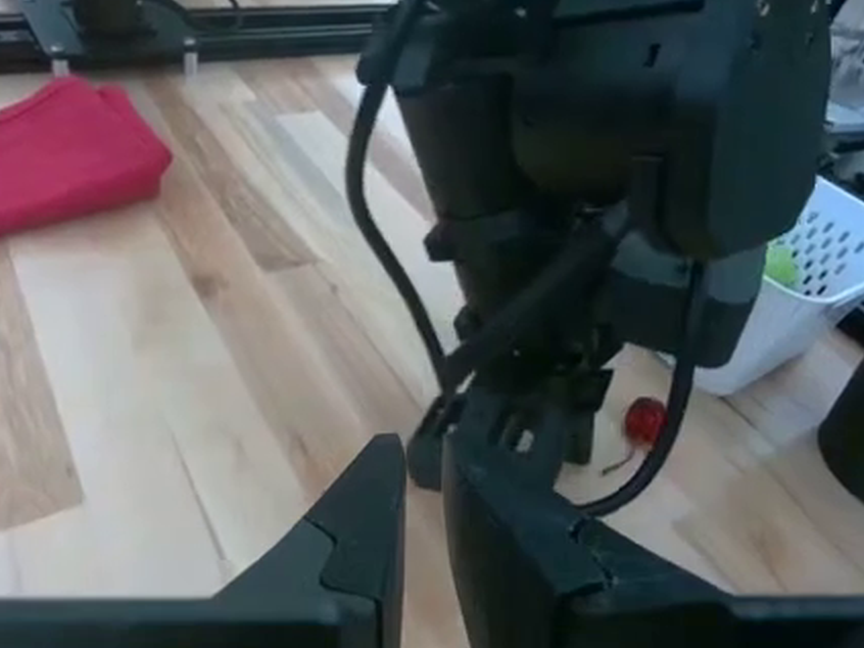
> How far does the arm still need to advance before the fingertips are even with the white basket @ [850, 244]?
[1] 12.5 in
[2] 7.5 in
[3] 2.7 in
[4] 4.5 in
1
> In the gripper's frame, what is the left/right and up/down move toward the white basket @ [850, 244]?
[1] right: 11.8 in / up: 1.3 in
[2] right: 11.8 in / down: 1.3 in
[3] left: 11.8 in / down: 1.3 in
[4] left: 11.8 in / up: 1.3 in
2
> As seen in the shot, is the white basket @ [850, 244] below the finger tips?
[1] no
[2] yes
1
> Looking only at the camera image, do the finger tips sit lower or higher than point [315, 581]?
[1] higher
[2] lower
1
